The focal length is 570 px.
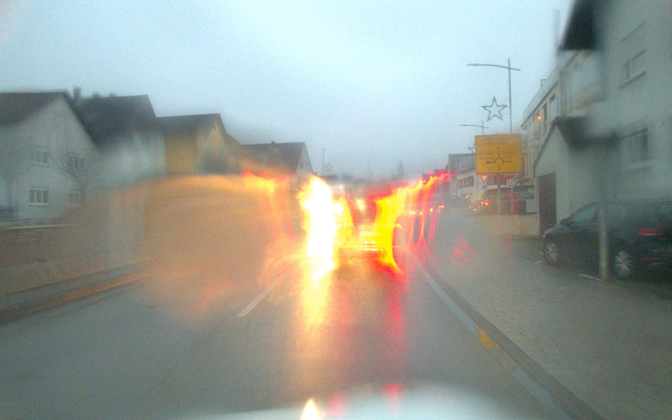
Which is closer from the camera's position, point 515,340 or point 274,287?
point 515,340

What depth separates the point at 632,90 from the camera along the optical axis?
643 inches

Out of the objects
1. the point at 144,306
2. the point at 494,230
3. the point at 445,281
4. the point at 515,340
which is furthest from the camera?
the point at 494,230

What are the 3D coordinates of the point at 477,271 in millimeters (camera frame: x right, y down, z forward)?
(3160, 1307, 12683)

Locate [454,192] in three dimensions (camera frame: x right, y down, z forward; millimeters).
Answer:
(4820, -679, 22945)

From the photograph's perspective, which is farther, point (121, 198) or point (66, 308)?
point (121, 198)

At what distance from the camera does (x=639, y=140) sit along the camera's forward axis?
17.3 m

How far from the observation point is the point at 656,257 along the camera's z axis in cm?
984

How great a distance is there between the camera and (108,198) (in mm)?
46589

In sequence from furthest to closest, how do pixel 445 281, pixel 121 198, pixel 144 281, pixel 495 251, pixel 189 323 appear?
pixel 121 198 > pixel 495 251 > pixel 144 281 > pixel 445 281 > pixel 189 323

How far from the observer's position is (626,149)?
17.2m

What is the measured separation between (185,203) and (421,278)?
5805cm

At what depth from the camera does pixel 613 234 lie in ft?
33.0

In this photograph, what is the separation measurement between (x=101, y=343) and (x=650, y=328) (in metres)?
6.49

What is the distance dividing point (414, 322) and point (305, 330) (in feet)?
5.03

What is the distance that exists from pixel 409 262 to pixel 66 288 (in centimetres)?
710

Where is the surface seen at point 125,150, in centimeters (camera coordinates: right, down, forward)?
(-2018, -545, 5444)

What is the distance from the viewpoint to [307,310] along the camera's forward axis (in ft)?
28.2

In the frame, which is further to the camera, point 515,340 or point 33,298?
point 33,298

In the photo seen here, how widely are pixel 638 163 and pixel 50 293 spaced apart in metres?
16.5

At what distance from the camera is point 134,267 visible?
45.7 ft

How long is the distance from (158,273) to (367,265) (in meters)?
4.98

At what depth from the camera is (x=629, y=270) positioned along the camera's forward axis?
10396mm
